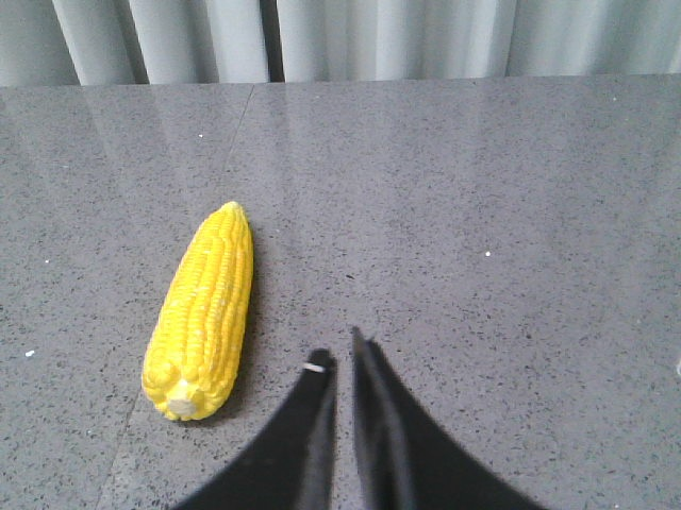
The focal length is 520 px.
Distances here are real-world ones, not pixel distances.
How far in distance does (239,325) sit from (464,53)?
1.624ft

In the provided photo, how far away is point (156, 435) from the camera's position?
28.7 cm

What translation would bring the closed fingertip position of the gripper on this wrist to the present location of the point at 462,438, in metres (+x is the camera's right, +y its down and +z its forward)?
(0.063, 0.072, 0.163)

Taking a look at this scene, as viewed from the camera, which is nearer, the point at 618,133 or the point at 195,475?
the point at 195,475

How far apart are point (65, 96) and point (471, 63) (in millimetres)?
501

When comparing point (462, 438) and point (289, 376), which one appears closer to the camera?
point (462, 438)

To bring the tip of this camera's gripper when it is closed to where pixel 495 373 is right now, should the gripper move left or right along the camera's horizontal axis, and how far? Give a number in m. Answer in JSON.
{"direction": "right", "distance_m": 0.090}

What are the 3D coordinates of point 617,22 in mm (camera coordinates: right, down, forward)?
(339, -266, 638)

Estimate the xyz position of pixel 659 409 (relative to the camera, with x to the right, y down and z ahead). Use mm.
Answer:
(177, 92, 290)

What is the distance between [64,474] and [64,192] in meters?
0.28

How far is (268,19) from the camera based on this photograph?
637 mm

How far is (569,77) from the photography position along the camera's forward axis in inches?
25.45

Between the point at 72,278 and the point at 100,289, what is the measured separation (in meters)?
0.03

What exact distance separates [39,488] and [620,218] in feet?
1.42

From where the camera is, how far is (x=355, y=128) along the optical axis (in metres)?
0.56

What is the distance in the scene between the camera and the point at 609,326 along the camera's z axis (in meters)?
0.34

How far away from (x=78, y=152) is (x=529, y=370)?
0.47 metres

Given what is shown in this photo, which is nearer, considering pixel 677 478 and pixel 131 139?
pixel 677 478

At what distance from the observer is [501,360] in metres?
0.32

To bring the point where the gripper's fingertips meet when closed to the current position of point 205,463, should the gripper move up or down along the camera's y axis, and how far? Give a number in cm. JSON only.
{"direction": "down", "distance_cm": 8.3}

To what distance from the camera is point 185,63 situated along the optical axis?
669 mm

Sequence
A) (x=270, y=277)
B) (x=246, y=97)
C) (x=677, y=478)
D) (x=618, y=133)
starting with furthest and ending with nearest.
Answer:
(x=246, y=97) → (x=618, y=133) → (x=270, y=277) → (x=677, y=478)

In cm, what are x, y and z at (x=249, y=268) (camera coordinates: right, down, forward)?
(-5.8, 1.7, 34.7)

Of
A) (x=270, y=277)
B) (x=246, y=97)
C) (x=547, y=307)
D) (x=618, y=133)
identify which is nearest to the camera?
(x=547, y=307)

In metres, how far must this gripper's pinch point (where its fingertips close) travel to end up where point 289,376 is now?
0.20

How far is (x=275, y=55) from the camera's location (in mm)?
666

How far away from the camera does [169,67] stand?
66.4cm
